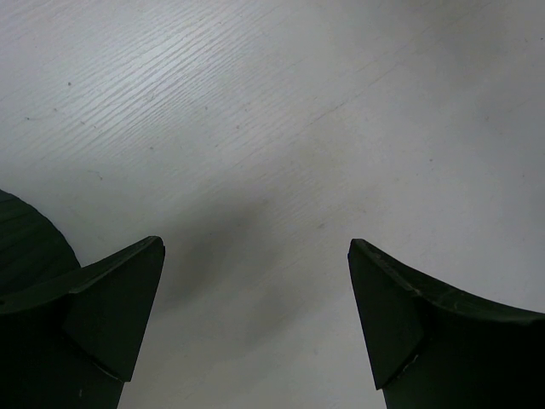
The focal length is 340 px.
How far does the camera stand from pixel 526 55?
0.296 metres

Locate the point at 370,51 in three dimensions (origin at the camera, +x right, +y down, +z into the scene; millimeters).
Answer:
(84, -126, 267)

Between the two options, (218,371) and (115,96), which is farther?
(218,371)

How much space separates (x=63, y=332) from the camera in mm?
80

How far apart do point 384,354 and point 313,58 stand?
224 mm

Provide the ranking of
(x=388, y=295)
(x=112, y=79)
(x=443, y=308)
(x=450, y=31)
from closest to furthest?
1. (x=443, y=308)
2. (x=388, y=295)
3. (x=112, y=79)
4. (x=450, y=31)

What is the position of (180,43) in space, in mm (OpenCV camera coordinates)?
(-61, -119, 239)

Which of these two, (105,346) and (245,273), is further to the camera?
(245,273)

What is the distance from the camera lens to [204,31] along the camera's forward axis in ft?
0.791

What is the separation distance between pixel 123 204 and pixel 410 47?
0.262m

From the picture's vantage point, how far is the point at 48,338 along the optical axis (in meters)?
0.074

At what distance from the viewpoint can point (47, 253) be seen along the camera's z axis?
0.225 meters

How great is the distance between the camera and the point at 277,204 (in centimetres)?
27.7

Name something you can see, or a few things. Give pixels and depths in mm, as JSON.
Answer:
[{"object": "bin", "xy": [21, 243], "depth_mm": 214}]

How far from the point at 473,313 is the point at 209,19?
0.249 meters

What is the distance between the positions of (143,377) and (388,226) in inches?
9.93

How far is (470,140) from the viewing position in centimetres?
30.1

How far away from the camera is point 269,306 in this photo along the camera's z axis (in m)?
0.294
